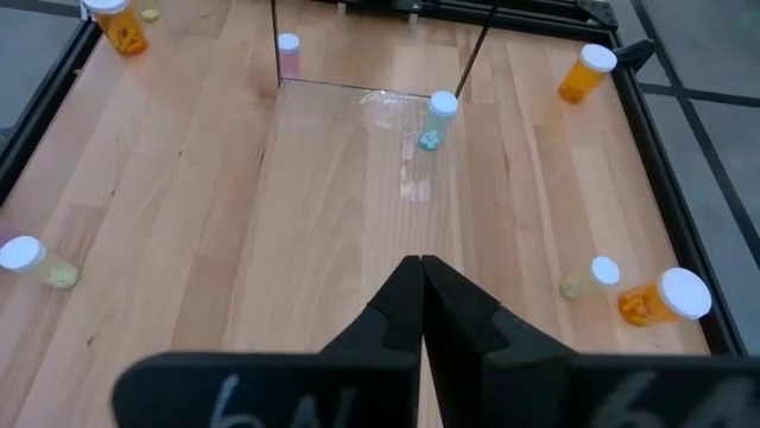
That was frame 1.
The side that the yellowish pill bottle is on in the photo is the right.
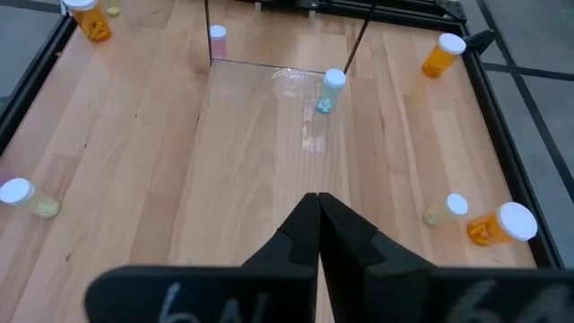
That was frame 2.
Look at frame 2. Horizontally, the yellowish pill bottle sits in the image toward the right.
